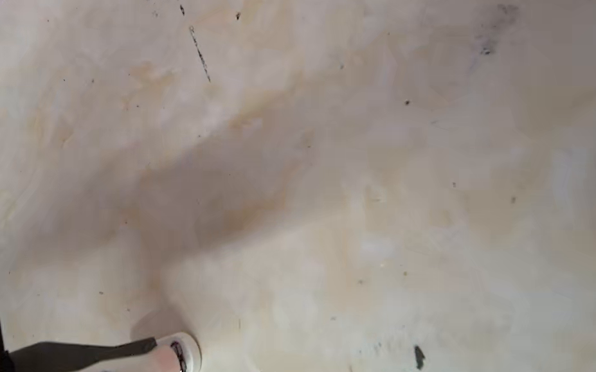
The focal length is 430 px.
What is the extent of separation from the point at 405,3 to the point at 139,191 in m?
0.199

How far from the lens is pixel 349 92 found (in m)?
0.227

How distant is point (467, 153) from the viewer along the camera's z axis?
201 mm

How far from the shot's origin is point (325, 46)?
0.234m

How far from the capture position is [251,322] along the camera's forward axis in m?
0.245

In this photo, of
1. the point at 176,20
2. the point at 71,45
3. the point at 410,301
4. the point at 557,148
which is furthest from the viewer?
the point at 71,45

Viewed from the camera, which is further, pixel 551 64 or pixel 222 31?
pixel 222 31

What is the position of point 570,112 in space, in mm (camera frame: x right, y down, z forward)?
(98, -26, 185)

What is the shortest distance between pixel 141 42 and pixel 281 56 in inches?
4.97

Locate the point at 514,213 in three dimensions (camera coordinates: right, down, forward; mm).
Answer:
(81, 10, 192)

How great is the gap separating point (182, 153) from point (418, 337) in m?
0.168

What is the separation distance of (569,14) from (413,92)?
60 mm

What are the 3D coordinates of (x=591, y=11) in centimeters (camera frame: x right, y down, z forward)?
(10.5, -6.1, 18.5)

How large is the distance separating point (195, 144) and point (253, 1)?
89mm

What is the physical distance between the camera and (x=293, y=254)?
0.235 meters

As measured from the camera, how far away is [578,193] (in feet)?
0.601

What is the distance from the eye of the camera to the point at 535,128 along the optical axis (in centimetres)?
19.0

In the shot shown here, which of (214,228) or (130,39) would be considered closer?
(214,228)

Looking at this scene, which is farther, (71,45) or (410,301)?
(71,45)

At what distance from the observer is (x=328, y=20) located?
0.234 metres

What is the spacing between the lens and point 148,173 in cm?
29.3

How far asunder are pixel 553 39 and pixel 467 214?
0.071 meters

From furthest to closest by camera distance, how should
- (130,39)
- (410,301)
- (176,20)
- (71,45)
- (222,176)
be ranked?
(71,45) > (130,39) > (176,20) > (222,176) > (410,301)
